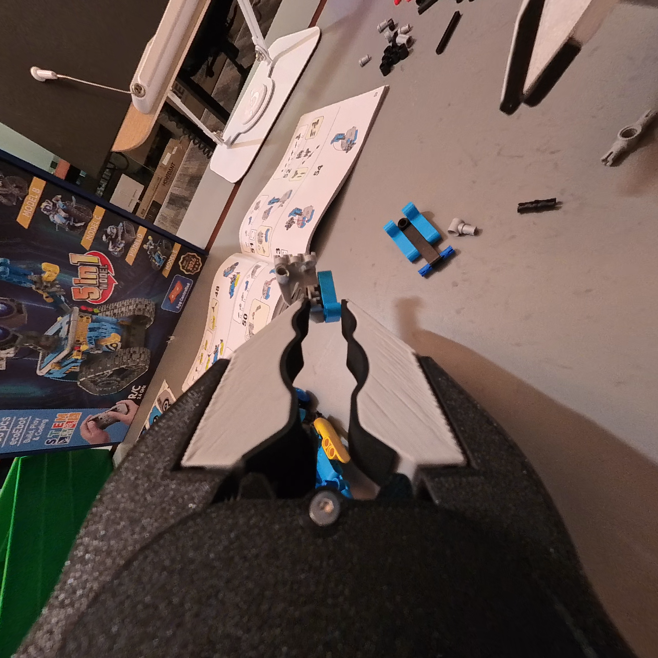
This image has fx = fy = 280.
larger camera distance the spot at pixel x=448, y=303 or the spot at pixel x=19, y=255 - the spot at pixel x=19, y=255
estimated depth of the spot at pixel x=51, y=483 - 0.346 m
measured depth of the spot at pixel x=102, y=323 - 0.342 m
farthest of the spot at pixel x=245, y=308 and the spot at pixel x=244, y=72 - the spot at pixel x=244, y=72
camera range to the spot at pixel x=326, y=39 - 0.345 m
